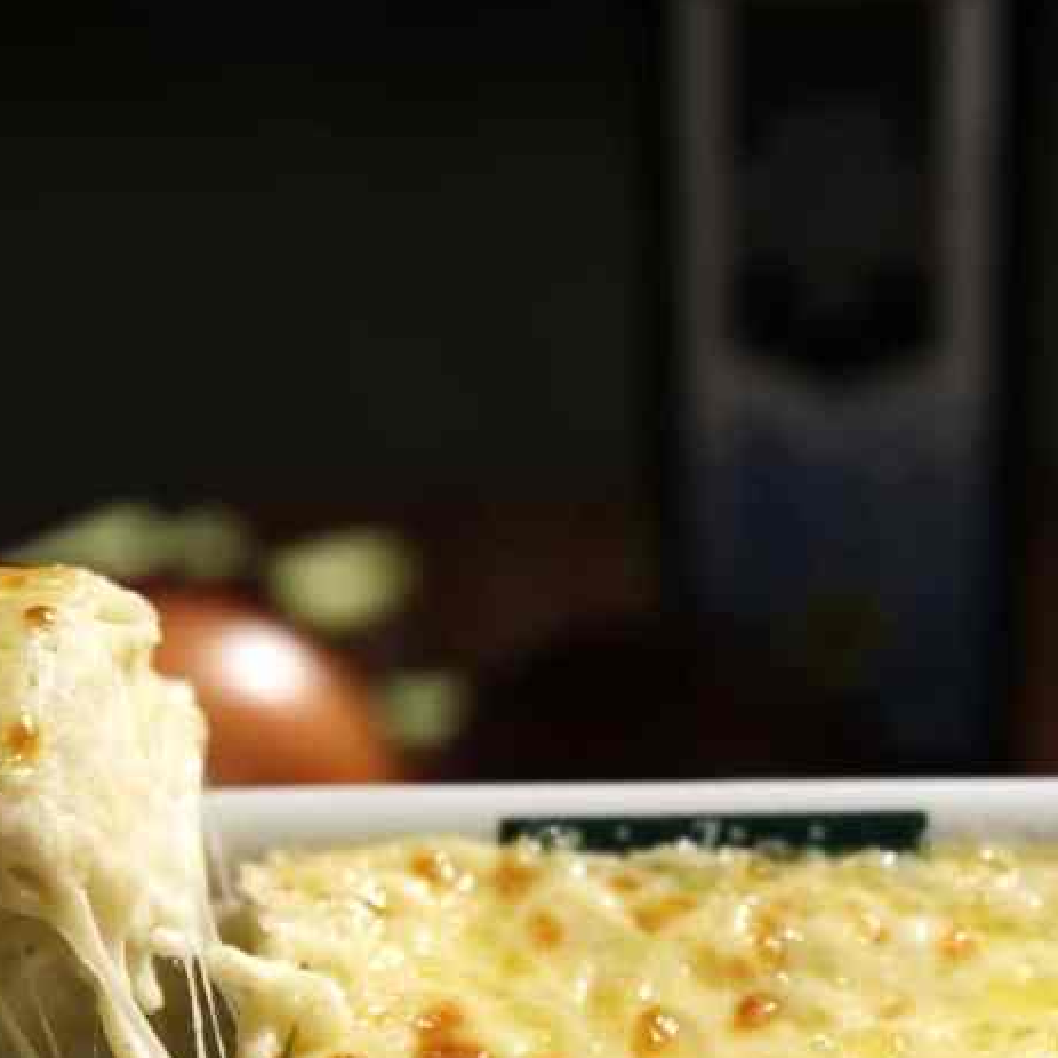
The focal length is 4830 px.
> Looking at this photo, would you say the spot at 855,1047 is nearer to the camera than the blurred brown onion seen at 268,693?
Yes
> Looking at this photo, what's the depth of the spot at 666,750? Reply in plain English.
Looks like 74.8 cm.
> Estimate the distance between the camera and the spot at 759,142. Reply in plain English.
About 77.6 cm from the camera.
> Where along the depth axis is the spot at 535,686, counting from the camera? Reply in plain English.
That's 75.9 cm.
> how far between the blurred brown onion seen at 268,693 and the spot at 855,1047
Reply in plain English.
Roughly 24.1 cm.
